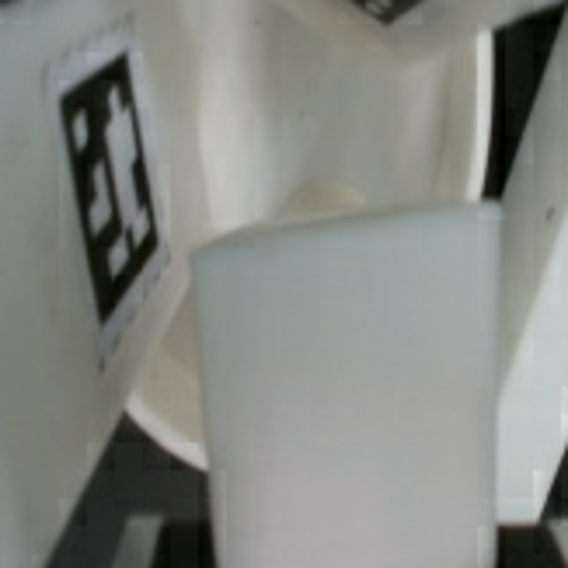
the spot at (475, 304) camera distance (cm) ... 6.8
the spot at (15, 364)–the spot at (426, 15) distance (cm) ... 6.2
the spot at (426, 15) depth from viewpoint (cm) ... 8.2
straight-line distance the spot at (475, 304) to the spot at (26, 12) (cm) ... 6.3
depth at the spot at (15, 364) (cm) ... 6.8
